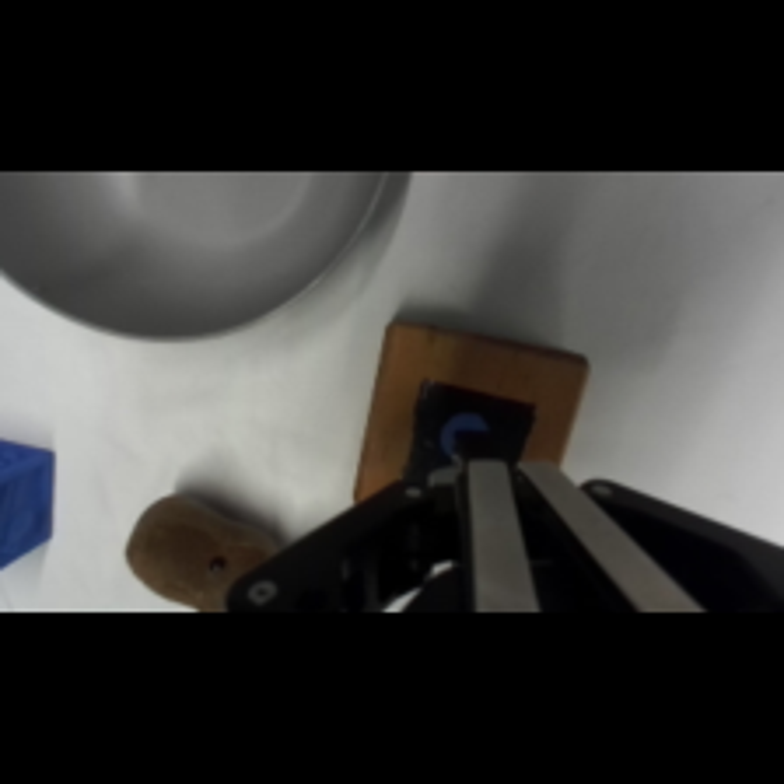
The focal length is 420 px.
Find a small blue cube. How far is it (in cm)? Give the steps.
Position in the image: (26, 474)
Endpoints: (27, 551), (28, 449)
Size in pixels = √((28 − 27)² + (551 − 449)²) = 102 px
Real size ≈ 5.7 cm
Distance = focal length × real size / size in pixels = 420 × 5.7 / 102 = 23.5 cm
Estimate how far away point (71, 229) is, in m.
0.185
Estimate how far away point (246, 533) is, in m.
0.214
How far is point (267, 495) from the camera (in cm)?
23.7
